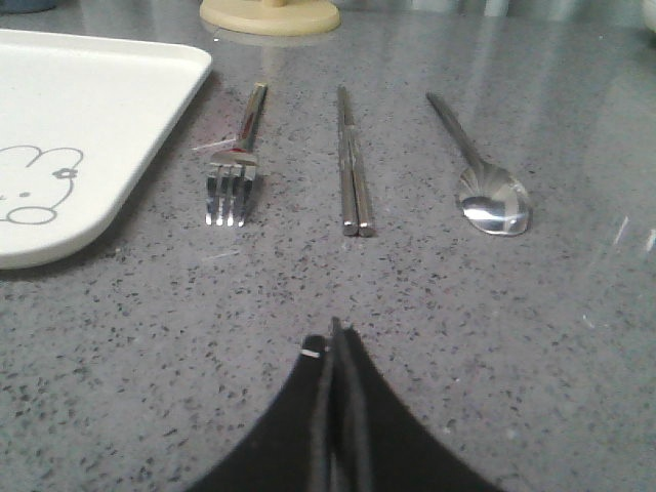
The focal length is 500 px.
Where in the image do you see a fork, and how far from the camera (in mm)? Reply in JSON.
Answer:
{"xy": [237, 169], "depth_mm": 241}

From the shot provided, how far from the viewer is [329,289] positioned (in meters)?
0.201

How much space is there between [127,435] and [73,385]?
27 millimetres

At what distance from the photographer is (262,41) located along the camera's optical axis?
1.550 feet

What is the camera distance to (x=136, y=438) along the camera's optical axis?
0.145 meters

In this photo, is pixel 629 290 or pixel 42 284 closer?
pixel 42 284

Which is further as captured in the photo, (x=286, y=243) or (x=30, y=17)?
(x=30, y=17)

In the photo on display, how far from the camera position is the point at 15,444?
0.141 metres

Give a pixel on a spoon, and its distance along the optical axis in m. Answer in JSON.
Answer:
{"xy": [489, 195], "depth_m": 0.269}

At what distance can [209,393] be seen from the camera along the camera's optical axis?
6.23 inches

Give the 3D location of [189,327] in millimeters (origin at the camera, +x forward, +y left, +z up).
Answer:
(180, 48, -33)

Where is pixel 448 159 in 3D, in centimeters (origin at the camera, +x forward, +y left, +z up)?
(30.3, -7.4, 4.5)

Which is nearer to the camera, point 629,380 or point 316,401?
point 316,401

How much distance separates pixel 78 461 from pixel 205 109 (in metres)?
0.246

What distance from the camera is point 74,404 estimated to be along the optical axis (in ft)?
0.499

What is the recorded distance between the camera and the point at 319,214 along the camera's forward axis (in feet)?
0.802

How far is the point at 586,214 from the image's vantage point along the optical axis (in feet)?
0.859

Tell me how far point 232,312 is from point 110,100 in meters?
0.212

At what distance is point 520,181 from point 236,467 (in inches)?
10.04
